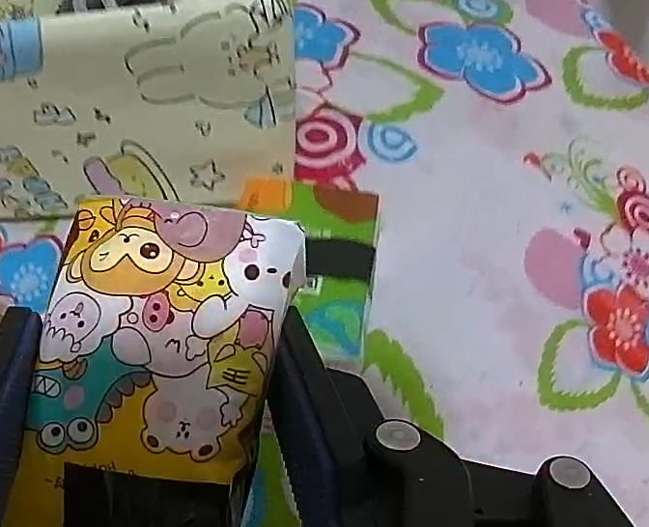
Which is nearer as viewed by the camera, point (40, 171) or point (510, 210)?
point (40, 171)

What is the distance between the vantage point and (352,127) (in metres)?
0.28

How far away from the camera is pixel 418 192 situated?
259 millimetres

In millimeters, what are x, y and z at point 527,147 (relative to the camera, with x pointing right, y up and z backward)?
(104, 53, -282)

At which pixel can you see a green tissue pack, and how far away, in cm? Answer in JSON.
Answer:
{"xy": [335, 265], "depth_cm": 20.2}

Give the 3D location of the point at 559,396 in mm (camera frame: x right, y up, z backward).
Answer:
(88, -49, -202)

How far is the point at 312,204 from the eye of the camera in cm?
21.9

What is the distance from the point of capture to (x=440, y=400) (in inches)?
7.91

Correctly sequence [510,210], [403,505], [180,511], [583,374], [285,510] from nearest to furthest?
1. [403,505]
2. [180,511]
3. [285,510]
4. [583,374]
5. [510,210]

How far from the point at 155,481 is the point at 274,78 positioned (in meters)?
0.14

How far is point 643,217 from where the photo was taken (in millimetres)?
256

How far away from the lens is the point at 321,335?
0.19 metres

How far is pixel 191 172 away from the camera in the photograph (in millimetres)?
224

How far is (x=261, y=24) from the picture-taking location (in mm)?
178

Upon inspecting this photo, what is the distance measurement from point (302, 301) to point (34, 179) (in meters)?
0.12

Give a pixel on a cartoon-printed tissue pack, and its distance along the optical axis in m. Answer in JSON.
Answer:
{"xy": [155, 341], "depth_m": 0.104}

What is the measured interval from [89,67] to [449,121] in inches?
7.12

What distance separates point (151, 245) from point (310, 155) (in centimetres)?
16.8
